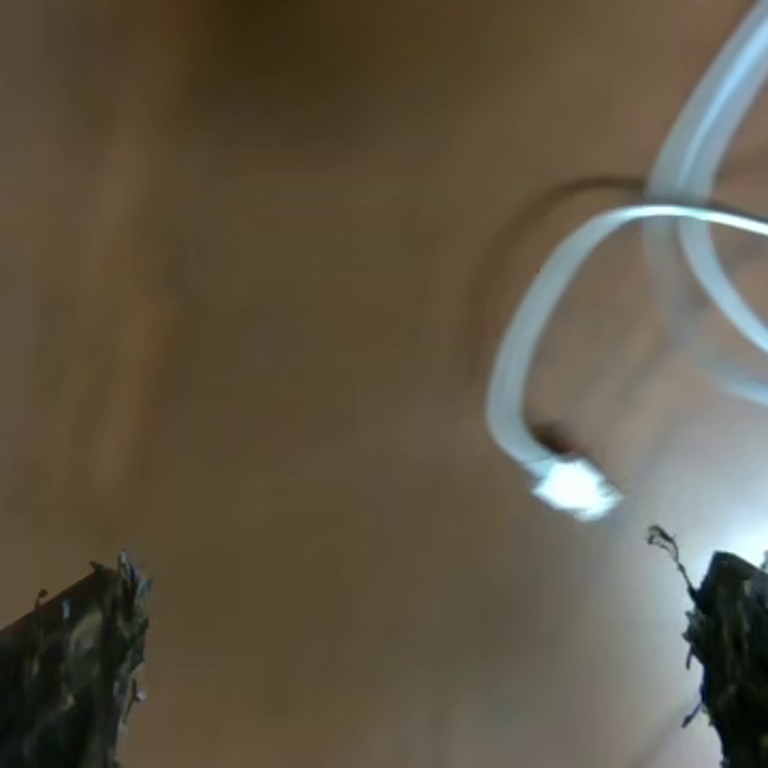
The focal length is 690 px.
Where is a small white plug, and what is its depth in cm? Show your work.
Position in the image: (570, 489)
Opposite edges: (544, 470), (613, 504)
Size in pixels = √((613 - 544)² + (504 - 470)²) = 77 px
Real size ≈ 2.6 cm
Distance = focal length · real size / size in pixels = 690 · 2.6 / 77 = 23.3 cm
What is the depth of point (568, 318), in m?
0.22
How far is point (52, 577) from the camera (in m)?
0.30
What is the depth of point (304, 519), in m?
0.27
